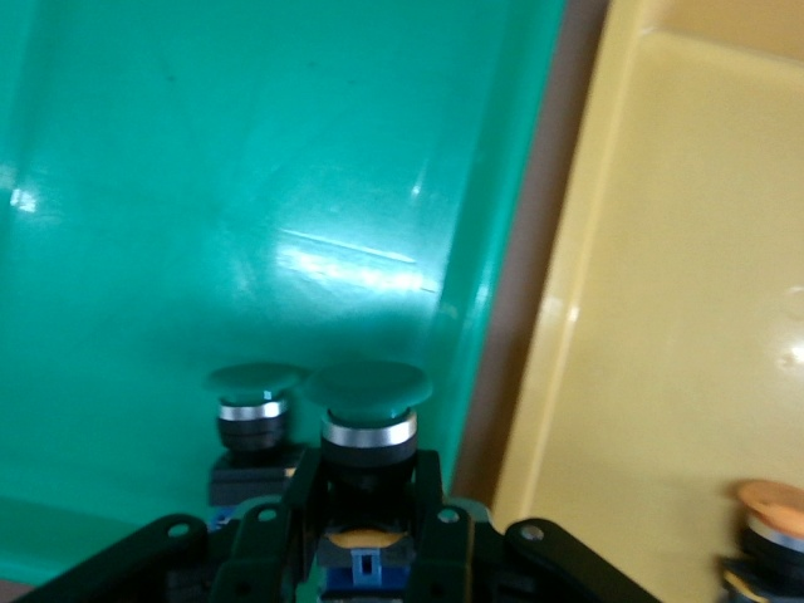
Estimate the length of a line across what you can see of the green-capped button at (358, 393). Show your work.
Actual size: about 4.1 cm
Opposite edges: (302, 393), (431, 393)
Size in pixels = 431 - 302 = 129 px
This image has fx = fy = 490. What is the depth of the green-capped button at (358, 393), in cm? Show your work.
Distance = focal length * actual size / size in pixels = 490 * 4.1 / 129 = 15.6 cm
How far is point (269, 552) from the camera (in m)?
0.10
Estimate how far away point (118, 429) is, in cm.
22.4
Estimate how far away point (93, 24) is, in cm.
22.4
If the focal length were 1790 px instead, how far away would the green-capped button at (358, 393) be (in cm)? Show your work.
Distance = focal length * actual size / size in pixels = 1790 * 4.1 / 129 = 56.9 cm
